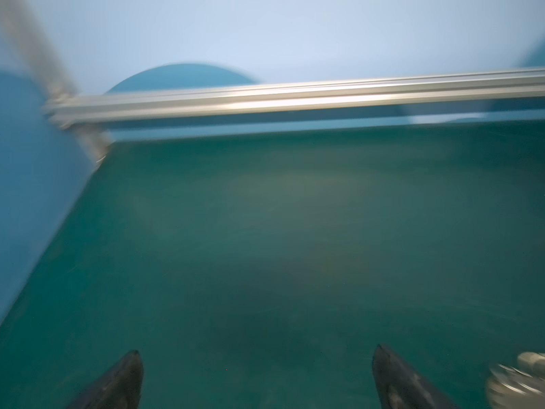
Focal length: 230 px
> Determine whether the spot at pixel (329,311) is positioned farther from the camera than the spot at pixel (39,258).
No.
> How far does the camera sit from the spot at pixel (354,46)? In meters, please.
About 0.393 meters.
> Distance of the spot at pixel (236,171) from the lens? In meters, please.
About 0.403 meters.
